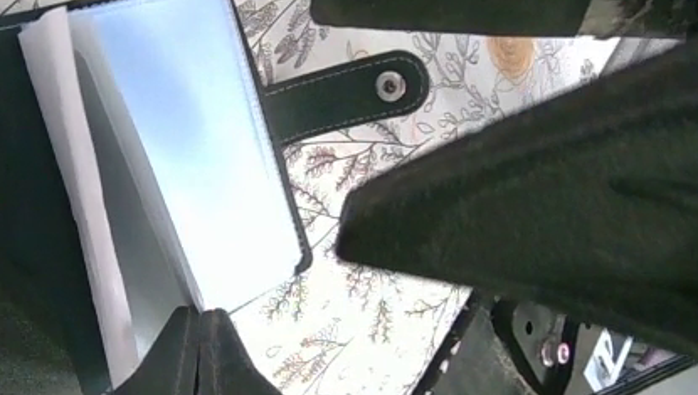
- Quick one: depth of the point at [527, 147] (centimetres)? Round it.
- 9 centimetres
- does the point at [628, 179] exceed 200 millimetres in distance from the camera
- no
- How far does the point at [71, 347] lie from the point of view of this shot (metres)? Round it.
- 0.18 metres
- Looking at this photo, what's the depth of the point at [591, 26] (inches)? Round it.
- 6 inches
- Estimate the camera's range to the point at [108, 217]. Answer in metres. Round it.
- 0.18 metres
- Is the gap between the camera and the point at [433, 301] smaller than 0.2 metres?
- no
